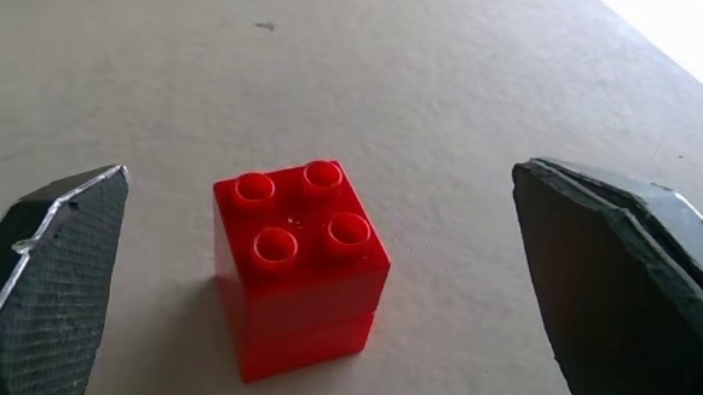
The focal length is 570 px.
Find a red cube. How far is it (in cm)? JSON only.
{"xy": [301, 260], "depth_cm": 11.8}
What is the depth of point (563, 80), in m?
0.226
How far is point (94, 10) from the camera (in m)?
0.249
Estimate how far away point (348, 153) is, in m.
0.190
